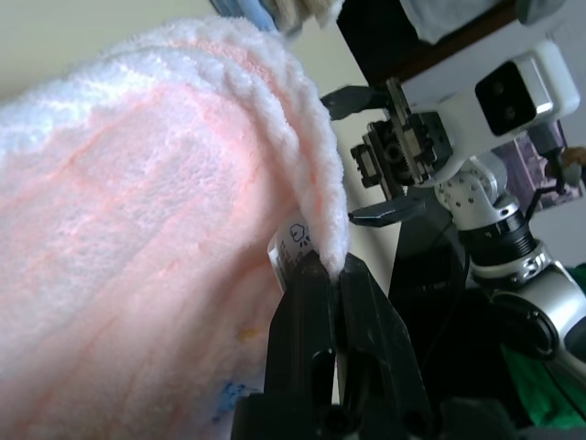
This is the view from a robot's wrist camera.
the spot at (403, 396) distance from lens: 0.068 metres
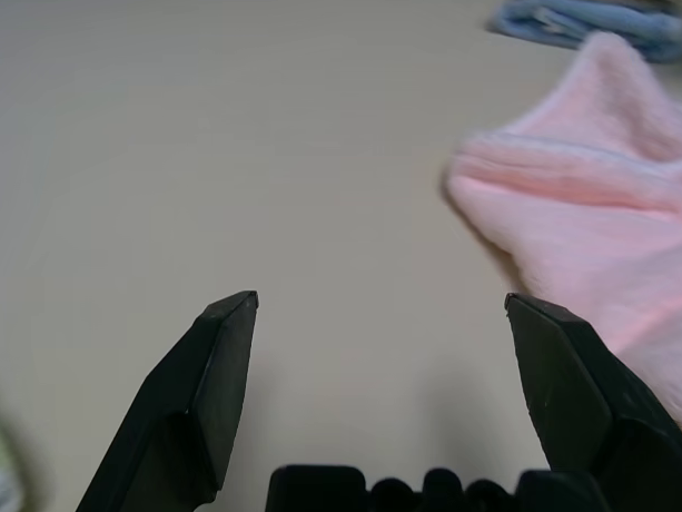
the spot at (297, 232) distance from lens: 0.249 metres
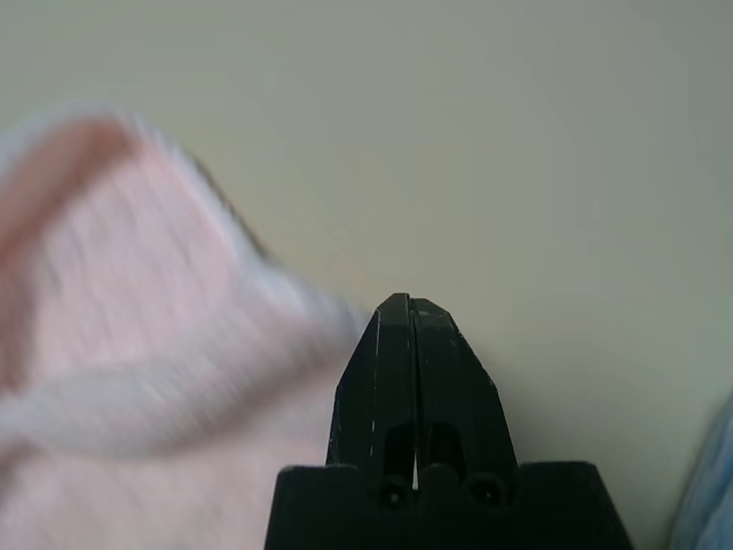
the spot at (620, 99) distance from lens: 0.254 metres
